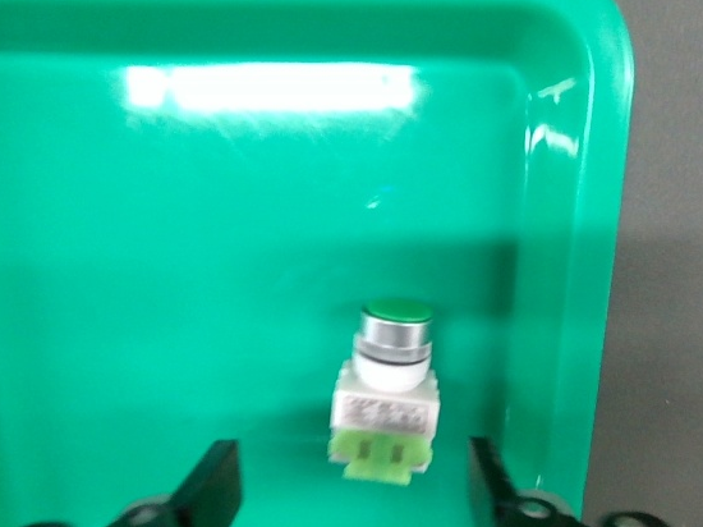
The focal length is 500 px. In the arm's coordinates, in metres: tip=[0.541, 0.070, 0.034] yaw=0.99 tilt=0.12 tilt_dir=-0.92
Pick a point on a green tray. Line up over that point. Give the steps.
Green tray: at (216, 165)
Going straight down, the gripper lands at: (358, 457)
Offset right in the image ~ -0.051 m
Offset up in the image ~ 0.104 m
Image right, in the arm's axes = (cos(yaw), sin(yaw)) = (cos(0.99), sin(0.99)) = (0.549, 0.836)
Image up, in the arm's axes = (-sin(yaw), cos(yaw)) = (-0.836, 0.549)
Move = offset right * image right + offset up * image up = -0.051 * (0.549, 0.836) + 0.104 * (-0.836, 0.549) = (-0.115, 0.014) m
Goal = tip + move = (0.541, 0.070) + (-0.115, 0.014) = (0.426, 0.084) m
Length of the move = sqrt((-0.115)**2 + 0.014**2) = 0.116 m
Already lined up (within 0.02 m)? 0.116 >= 0.02, so no
